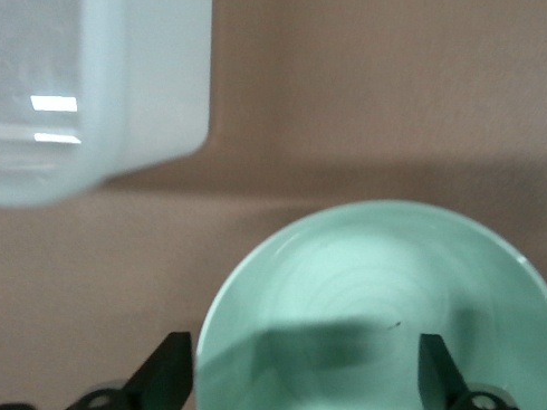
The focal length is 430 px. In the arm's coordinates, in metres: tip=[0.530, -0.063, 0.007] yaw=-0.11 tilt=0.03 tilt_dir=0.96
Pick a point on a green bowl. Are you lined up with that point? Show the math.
Green bowl: pixel (307, 349)
Going straight down, the gripper lands at: (306, 349)
Error right in the image ≈ 0.001 m
Error up in the image ≈ 0.000 m
Image right, in the arm's axes = (cos(yaw), sin(yaw)) = (cos(-0.11), sin(-0.11)) = (0.994, -0.110)
Image up, in the arm's axes = (-sin(yaw), cos(yaw)) = (0.110, 0.994)
Move = error right × image right + error up × image up = 0.001 × (0.994, -0.110) + 0.000 × (0.110, 0.994) = (0.001, 0.000) m
Target = tip + move = (0.530, -0.063) + (0.001, 0.000) = (0.531, -0.063) m
Distance to move = √(0.001² + 0.000²) = 0.001 m
Lined up (within 0.02 m)? 0.001 < 0.02, so yes
